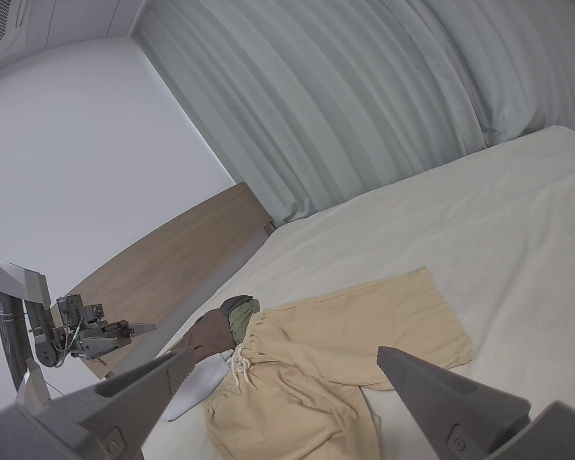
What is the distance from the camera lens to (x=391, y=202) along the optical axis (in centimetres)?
79.9

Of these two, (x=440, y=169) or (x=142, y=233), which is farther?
(x=142, y=233)

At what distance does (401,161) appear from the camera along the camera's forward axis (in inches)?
38.49

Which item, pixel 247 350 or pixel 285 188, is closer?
pixel 247 350

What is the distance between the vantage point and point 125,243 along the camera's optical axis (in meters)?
0.885

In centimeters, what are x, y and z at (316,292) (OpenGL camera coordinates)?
(8.0, -17.2, -52.0)

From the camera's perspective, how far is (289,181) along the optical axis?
1387 millimetres

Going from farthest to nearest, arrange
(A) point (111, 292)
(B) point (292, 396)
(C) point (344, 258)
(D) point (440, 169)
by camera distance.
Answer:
(D) point (440, 169)
(A) point (111, 292)
(C) point (344, 258)
(B) point (292, 396)

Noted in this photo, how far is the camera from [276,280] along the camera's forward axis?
742 mm

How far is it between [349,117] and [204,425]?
134.2 cm

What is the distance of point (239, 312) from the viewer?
0.584 meters

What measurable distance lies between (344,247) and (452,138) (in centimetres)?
86.2

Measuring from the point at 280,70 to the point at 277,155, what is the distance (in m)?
0.543

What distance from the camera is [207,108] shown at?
1295 mm

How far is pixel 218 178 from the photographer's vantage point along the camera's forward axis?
1479mm

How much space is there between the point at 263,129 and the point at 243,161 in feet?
0.894

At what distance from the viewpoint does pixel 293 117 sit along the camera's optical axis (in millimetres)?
1127

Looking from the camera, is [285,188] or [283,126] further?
[285,188]

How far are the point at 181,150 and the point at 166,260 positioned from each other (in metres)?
0.846

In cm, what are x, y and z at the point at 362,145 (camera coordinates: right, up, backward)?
(41.8, 48.0, -102.9)

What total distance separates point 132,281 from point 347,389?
103.9 centimetres

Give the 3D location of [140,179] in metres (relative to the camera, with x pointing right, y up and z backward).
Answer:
(-0.919, 0.338, -1.051)

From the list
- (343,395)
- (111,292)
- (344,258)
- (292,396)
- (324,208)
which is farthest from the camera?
(324,208)
